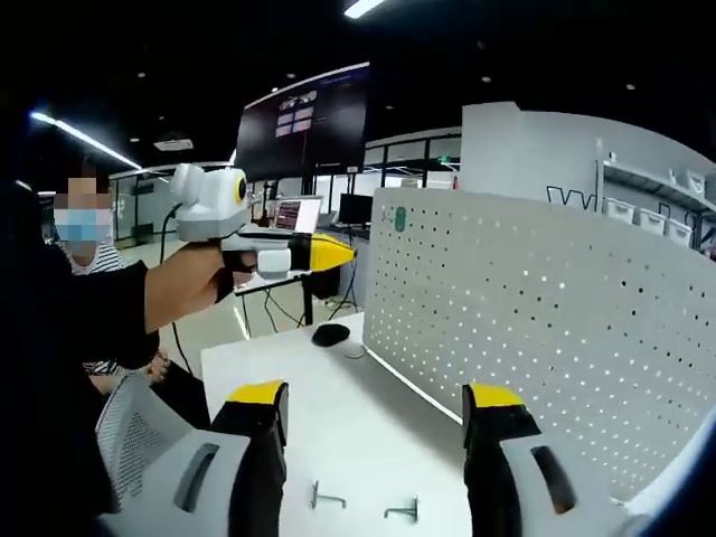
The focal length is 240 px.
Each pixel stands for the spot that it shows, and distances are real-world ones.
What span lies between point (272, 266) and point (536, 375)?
33.2 centimetres

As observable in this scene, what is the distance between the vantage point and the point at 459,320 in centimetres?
33.1

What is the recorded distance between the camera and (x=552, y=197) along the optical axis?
1.928 metres

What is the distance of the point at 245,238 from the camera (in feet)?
0.644

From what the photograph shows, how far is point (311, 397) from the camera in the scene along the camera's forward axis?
384 mm

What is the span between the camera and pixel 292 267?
0.690 ft

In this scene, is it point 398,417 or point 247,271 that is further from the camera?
point 398,417

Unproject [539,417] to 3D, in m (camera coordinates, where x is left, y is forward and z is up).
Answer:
(-0.235, 0.217, -0.199)

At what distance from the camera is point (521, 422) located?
6.0 centimetres

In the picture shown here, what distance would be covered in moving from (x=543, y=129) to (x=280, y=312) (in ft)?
11.961

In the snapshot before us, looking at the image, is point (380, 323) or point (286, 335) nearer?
point (380, 323)

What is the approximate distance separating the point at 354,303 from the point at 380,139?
3520 millimetres

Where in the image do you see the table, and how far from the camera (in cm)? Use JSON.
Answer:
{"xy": [336, 392], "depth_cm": 40.7}

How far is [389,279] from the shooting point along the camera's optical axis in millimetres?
450

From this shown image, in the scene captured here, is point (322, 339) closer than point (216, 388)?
No

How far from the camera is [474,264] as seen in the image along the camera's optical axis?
300 millimetres

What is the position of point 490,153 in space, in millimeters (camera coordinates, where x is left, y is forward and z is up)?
(-1456, 2316, 1448)

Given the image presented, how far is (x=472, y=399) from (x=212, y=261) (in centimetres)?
22.2
